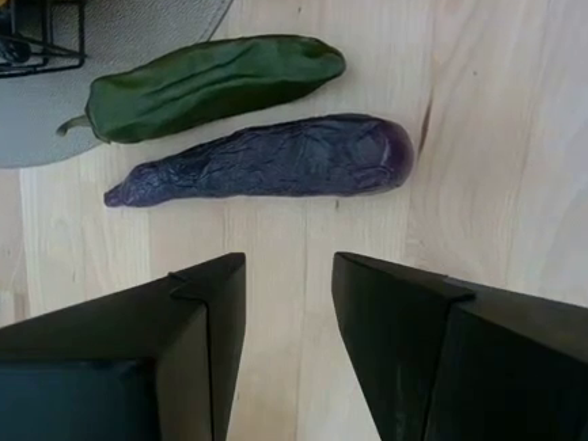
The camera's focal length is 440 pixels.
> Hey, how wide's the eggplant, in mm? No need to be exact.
approx. 30 millimetres
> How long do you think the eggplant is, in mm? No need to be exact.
approx. 133 millimetres
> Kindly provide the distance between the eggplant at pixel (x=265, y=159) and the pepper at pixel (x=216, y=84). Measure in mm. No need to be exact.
approx. 39 millimetres
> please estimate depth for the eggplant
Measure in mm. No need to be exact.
approx. 184 millimetres
